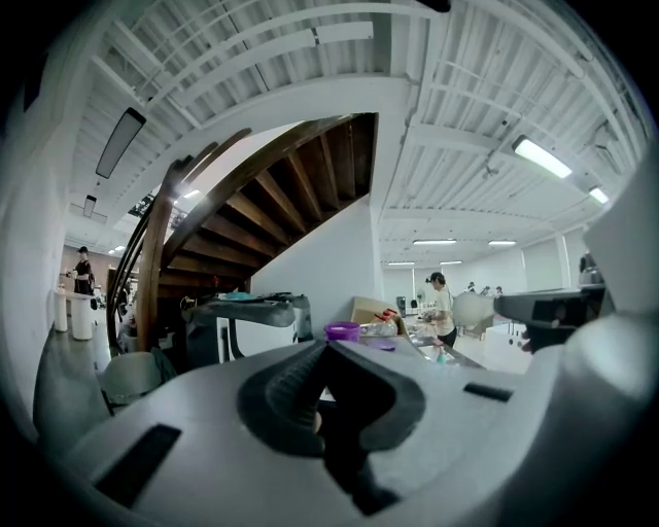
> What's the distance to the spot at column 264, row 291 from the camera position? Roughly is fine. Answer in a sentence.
The spot at column 264, row 291 is at a depth of 209 centimeters.
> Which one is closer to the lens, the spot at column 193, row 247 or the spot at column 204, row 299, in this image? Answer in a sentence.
Looking at the spot at column 193, row 247 and the spot at column 204, row 299, the camera sits closer to the spot at column 193, row 247.
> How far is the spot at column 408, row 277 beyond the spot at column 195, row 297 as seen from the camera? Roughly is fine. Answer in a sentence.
Along the depth axis, the spot at column 408, row 277 lies beyond the spot at column 195, row 297 by 382 centimeters.
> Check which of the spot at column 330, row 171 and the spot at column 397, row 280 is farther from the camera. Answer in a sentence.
Ranking the spot at column 330, row 171 and the spot at column 397, row 280 by depth, the farther comes out as the spot at column 397, row 280.
